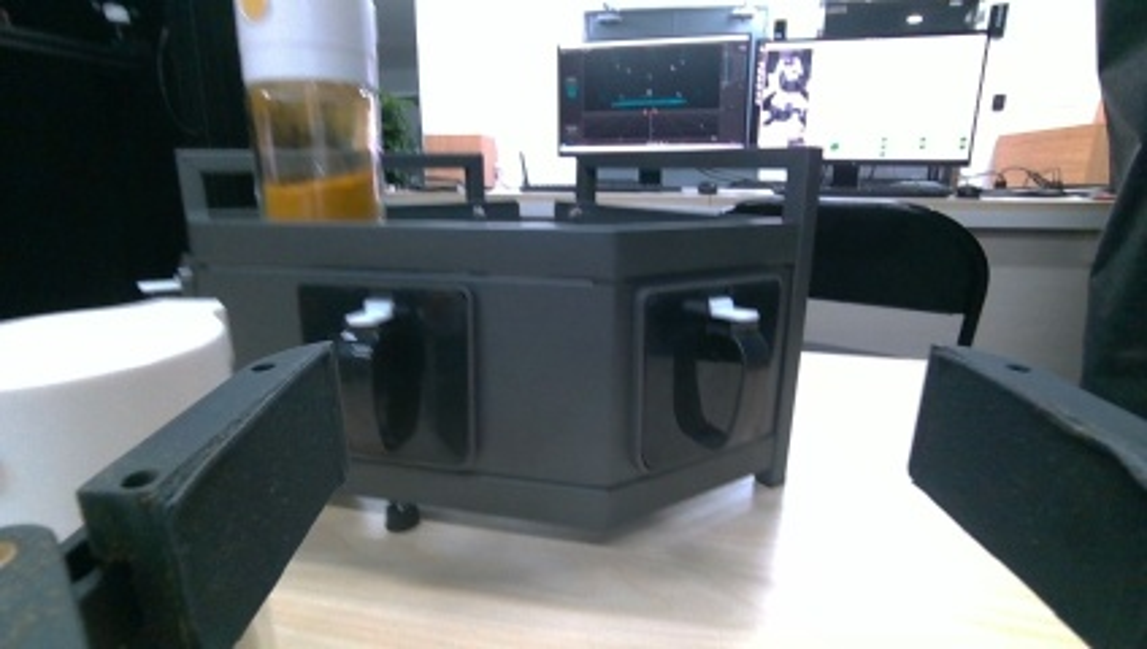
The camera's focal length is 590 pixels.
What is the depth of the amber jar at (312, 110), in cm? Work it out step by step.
Real size ≈ 5.4 cm
Endpoints: (250, 110), (377, 110)
Size in pixels = 377 - 250 = 127 px
Distance from the camera = focal length · real size / size in pixels = 590 · 5.4 / 127 = 25.1 cm
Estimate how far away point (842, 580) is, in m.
0.219
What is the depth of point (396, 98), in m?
4.106
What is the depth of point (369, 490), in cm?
24.8
